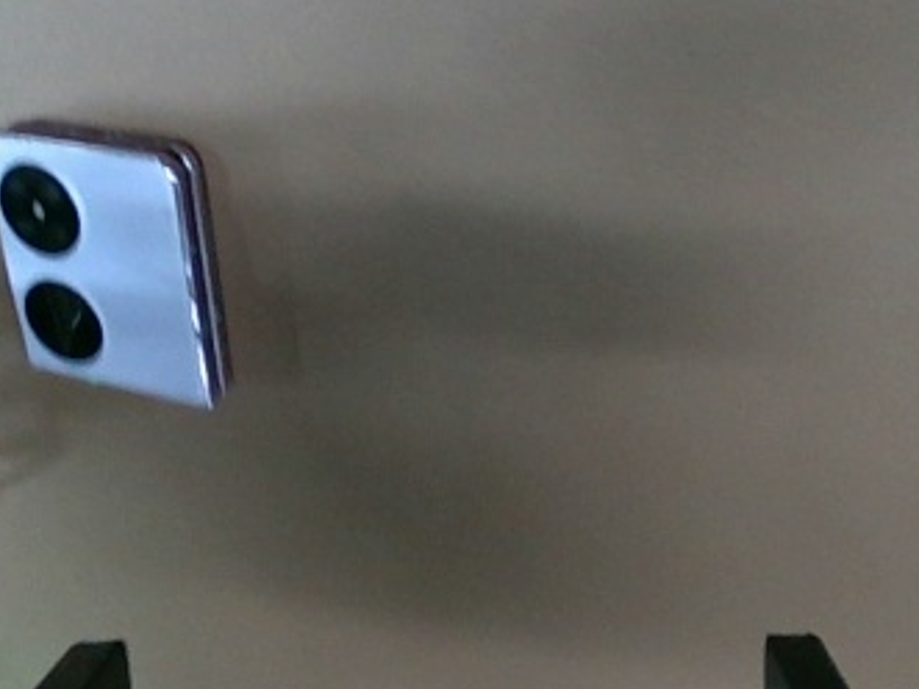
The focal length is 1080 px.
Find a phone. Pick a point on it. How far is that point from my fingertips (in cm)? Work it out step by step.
Where the fingertips would meet: pixel (449, 657), depth: about 16.4 cm
Phone: pixel (104, 212), depth: about 32.4 cm
Ahead = object depth - fingertip depth = 32.4 - 16.4 = 16.0 cm
Right of the fingertips: about -11.5 cm
Down from the fingertips: about -7.6 cm
Total distance = sqrt(ahead^2 + right^2 + down^2) = sqrt(16.0^2 + (-11.5)^2 + (-7.6)^2) = 21.1 cm
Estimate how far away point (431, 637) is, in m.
0.376
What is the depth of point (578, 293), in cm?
29.6
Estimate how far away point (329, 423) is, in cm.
35.1
